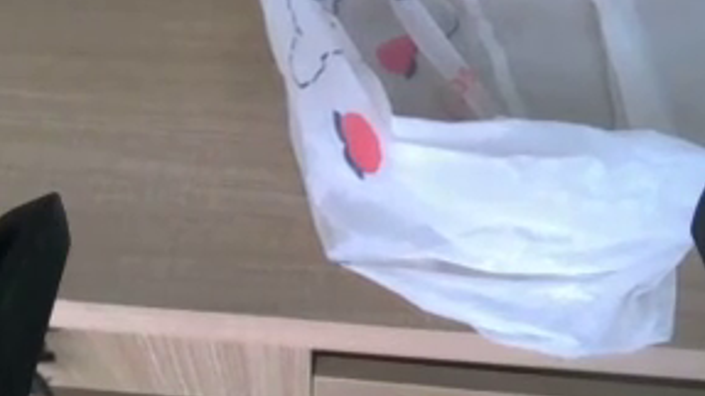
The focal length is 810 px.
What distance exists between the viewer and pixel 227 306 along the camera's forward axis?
36.6 cm

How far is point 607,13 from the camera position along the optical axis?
1.593 ft

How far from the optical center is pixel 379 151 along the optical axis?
313mm

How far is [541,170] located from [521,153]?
1.0 cm

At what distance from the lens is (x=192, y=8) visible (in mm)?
487

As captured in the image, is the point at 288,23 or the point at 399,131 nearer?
the point at 399,131

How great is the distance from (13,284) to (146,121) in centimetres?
34.0

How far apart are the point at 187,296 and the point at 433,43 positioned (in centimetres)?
19.4

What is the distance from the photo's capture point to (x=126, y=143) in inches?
16.58

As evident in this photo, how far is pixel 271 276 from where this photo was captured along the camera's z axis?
14.85 inches

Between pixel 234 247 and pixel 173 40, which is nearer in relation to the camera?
pixel 234 247

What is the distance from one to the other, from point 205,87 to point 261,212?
0.09 metres

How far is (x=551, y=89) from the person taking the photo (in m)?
0.46

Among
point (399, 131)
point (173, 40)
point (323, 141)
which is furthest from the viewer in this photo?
point (173, 40)

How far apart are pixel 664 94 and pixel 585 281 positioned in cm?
16.1

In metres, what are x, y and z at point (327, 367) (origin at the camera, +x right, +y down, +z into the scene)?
(-0.015, 0.097, 0.454)

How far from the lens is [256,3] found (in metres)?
0.49

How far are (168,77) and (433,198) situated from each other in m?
0.20

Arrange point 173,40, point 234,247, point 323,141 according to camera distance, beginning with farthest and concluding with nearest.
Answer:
point 173,40 > point 234,247 > point 323,141

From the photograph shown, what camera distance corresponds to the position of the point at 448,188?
0.31m

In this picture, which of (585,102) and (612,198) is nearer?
(612,198)

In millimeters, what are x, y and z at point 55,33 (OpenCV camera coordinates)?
(-175, -96, 468)

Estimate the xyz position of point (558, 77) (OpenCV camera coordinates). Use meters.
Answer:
(0.114, -0.066, 0.462)
